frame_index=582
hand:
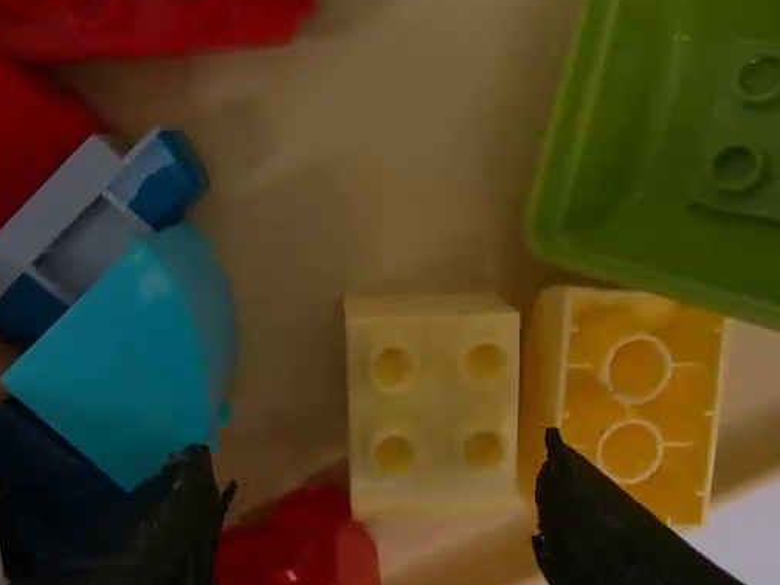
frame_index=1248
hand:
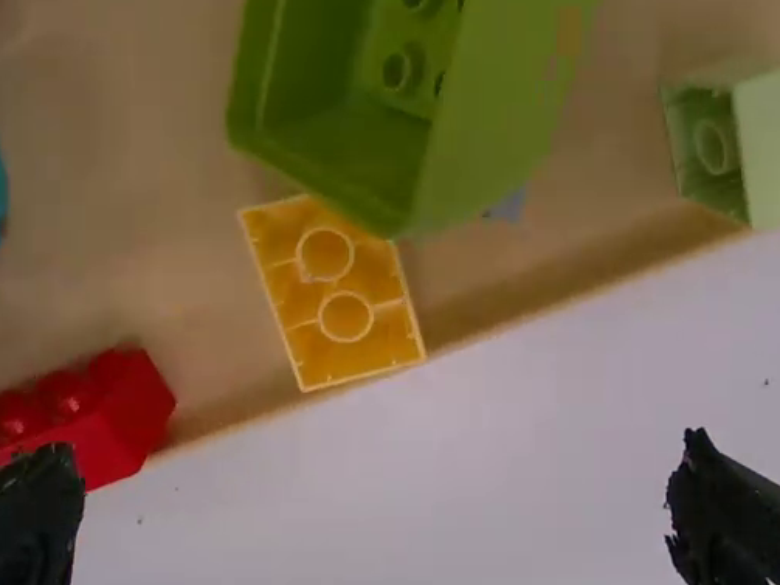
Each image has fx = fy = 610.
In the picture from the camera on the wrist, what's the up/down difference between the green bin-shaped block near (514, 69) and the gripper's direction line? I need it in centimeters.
5.8 cm up.
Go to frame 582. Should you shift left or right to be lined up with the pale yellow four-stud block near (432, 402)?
Right.
